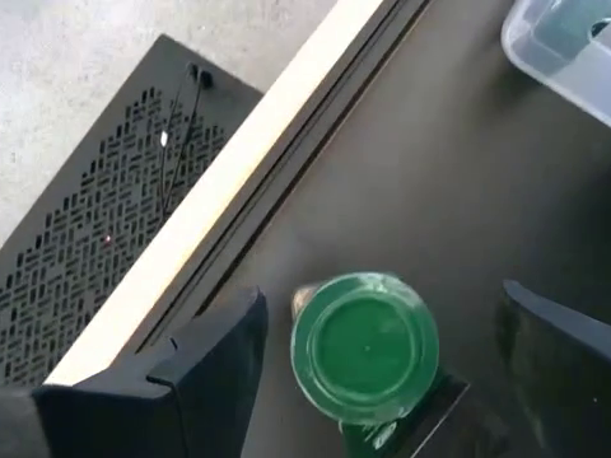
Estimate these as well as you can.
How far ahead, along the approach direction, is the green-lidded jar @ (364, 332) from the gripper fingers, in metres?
About 0.009 metres along the axis.
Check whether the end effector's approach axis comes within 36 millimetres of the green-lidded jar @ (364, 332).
yes
